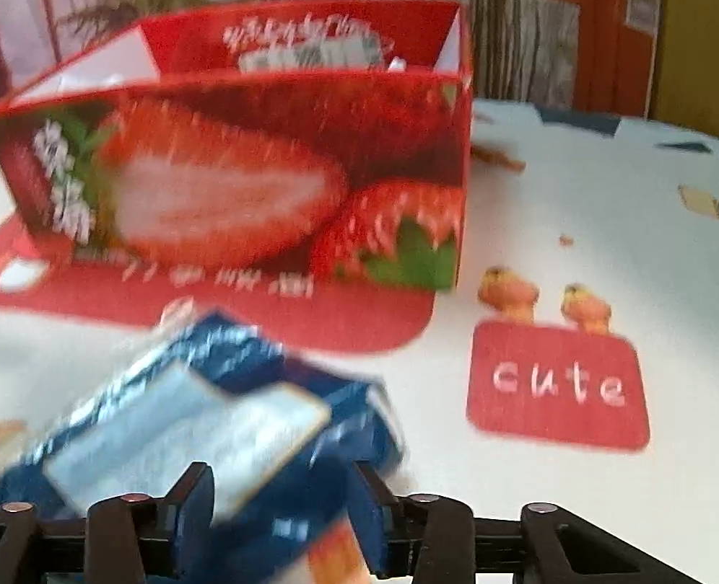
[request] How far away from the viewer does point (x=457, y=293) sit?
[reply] Approximately 31.4 centimeters
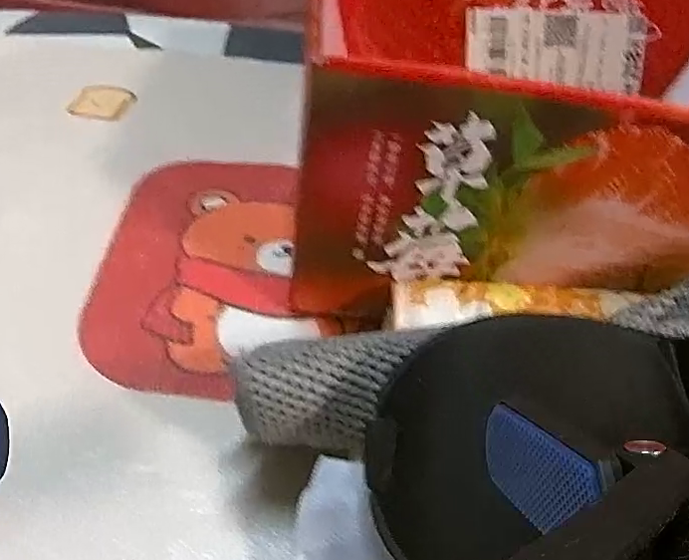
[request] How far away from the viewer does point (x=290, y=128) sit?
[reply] Approximately 48.7 centimeters
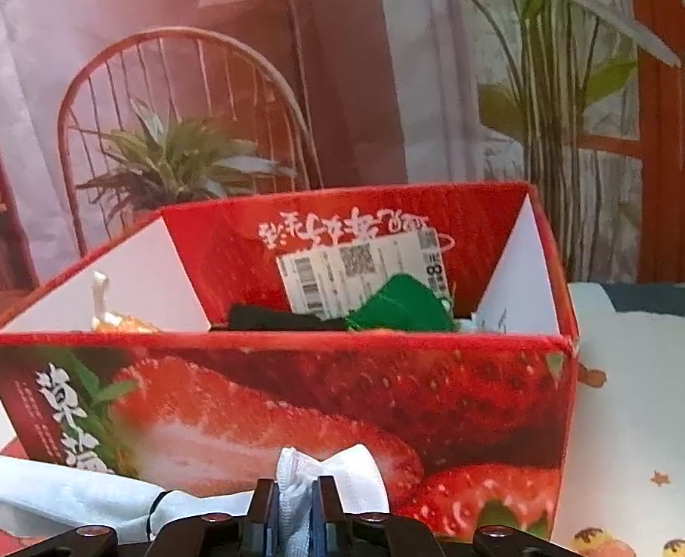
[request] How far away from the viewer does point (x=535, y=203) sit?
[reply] Approximately 35.1 centimeters
